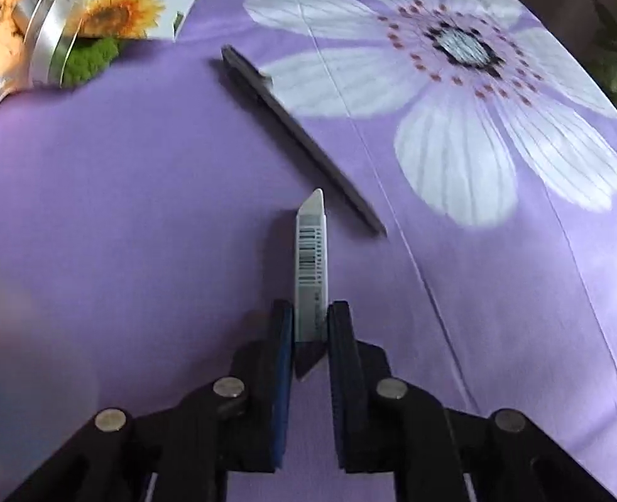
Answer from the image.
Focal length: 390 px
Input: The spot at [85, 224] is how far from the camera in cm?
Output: 14.1 centimeters
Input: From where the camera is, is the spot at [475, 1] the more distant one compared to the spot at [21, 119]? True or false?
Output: True
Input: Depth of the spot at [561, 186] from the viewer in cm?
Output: 16.4 centimeters
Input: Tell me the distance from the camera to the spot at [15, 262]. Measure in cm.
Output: 13.1 centimeters
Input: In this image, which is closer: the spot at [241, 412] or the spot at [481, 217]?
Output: The spot at [241, 412]
